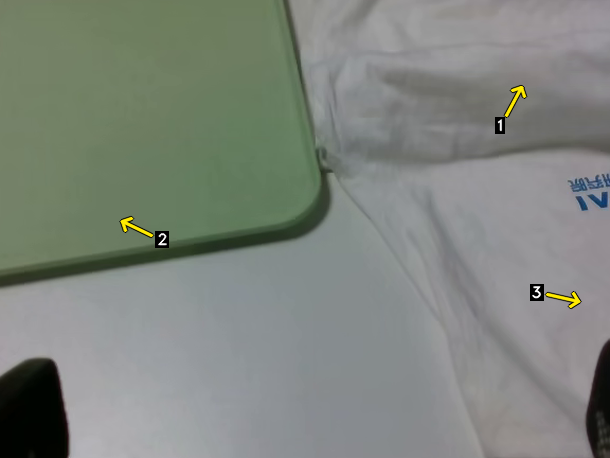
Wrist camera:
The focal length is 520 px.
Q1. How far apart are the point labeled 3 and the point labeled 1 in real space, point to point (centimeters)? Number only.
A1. 14.8

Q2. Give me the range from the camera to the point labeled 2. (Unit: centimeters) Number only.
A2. 36.4

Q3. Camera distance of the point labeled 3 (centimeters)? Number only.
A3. 32.7

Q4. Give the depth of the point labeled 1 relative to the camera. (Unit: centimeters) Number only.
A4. 36.4

